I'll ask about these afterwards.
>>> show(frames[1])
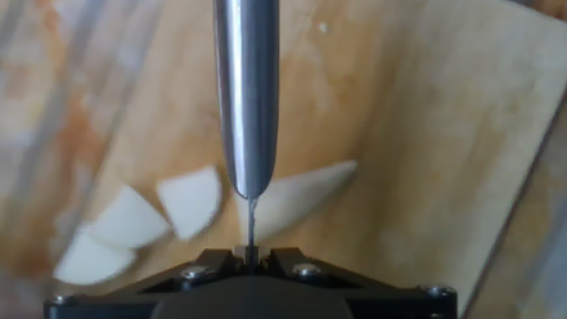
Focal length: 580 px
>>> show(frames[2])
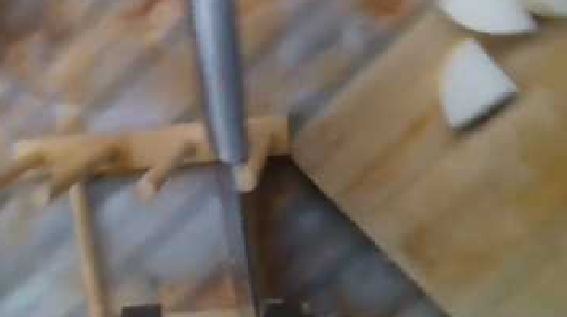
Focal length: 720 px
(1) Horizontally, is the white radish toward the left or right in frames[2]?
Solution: Right.
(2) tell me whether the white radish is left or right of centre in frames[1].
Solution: Left.
